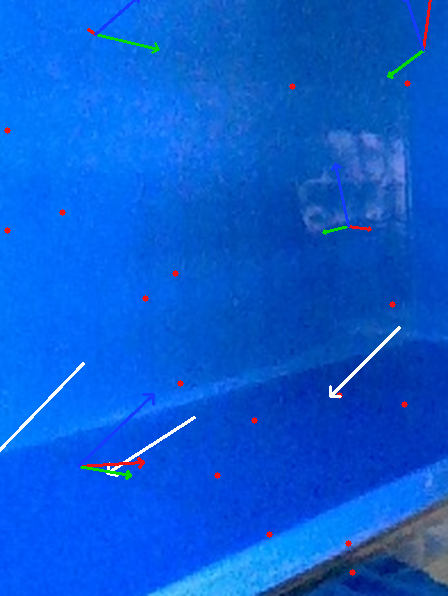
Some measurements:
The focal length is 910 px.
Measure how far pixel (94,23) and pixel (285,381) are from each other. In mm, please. 250
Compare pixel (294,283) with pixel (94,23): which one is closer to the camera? pixel (94,23)
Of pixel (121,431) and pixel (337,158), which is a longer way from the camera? pixel (337,158)
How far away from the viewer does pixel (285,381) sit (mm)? 587
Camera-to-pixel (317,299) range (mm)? 624
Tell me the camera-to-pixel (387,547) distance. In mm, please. 605
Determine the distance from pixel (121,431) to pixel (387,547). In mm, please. 218
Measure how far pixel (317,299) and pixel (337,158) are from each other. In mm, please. 101
